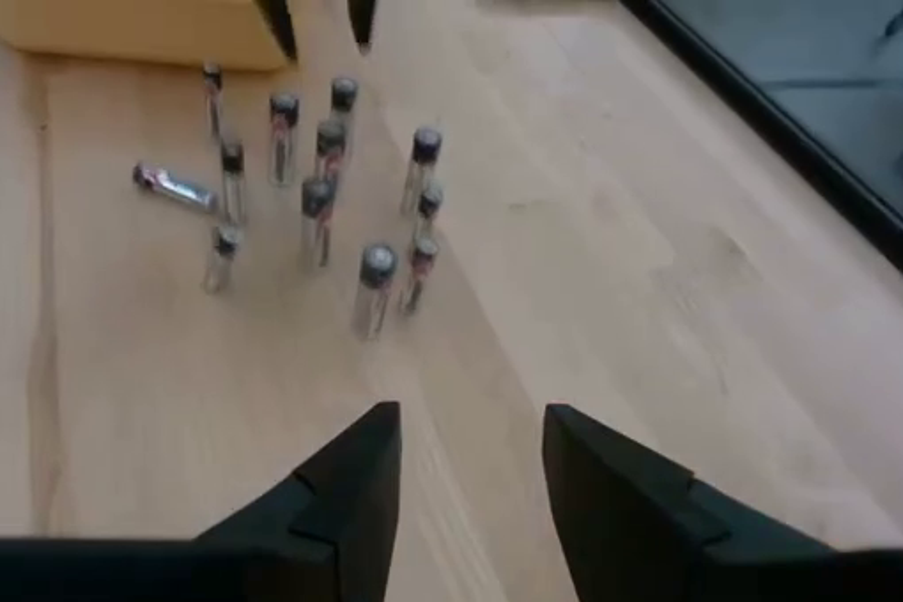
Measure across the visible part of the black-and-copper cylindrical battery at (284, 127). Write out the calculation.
Actual size: about 4.9 cm
Opposite edges: (284, 94), (284, 185)
Size in the image = 185 - 94 = 91 px
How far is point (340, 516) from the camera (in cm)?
6.3
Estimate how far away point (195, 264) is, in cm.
26.7
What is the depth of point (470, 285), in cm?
29.2
